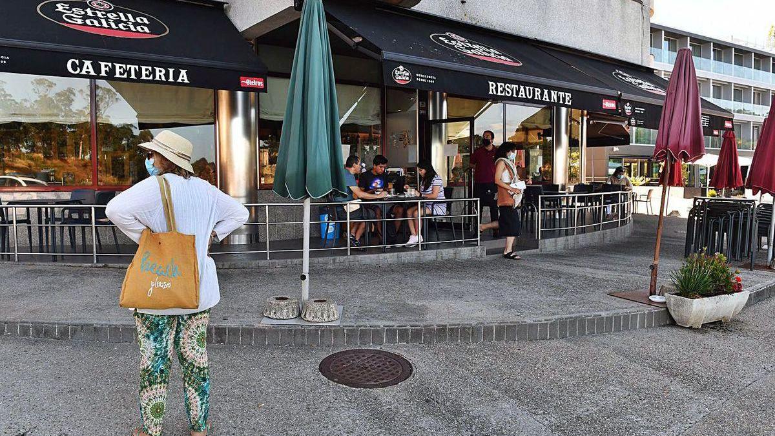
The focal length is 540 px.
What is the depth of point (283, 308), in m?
4.914
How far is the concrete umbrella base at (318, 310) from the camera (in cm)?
484.4
